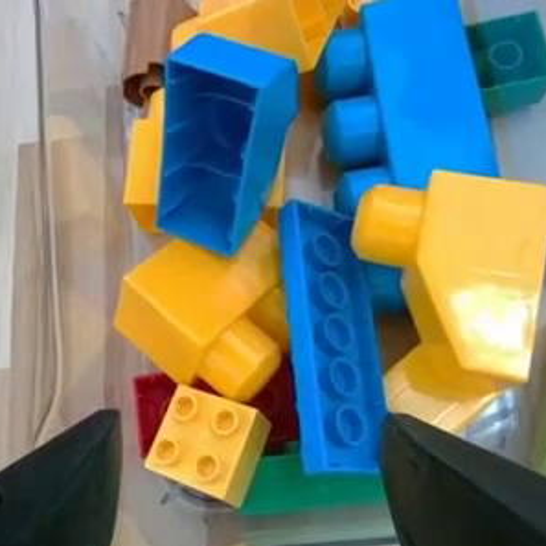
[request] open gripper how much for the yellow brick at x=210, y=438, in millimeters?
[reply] Probably around 35 mm.
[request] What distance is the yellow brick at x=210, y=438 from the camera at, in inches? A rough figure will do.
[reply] Estimated at 8 in.
